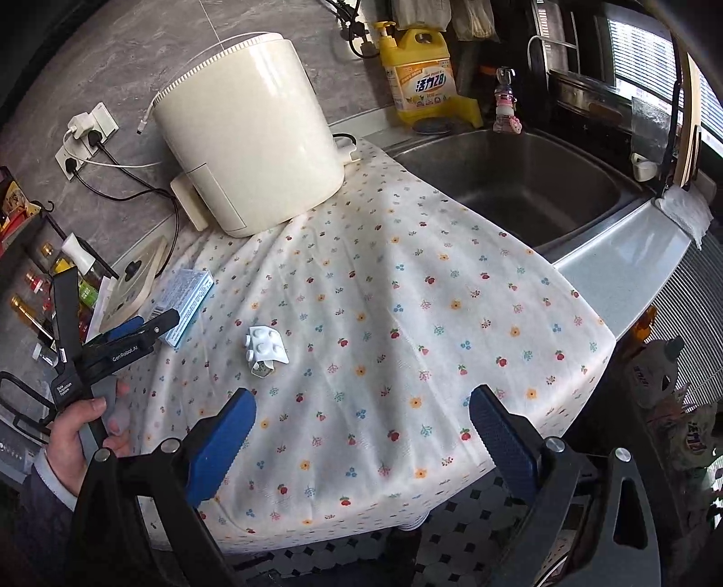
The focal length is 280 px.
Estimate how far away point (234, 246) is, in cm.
37.6
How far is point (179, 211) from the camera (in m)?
0.490
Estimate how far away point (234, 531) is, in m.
0.151
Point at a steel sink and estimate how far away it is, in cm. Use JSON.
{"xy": [519, 184], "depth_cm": 45.4}
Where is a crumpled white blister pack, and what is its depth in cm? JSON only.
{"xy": [266, 350], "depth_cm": 21.5}
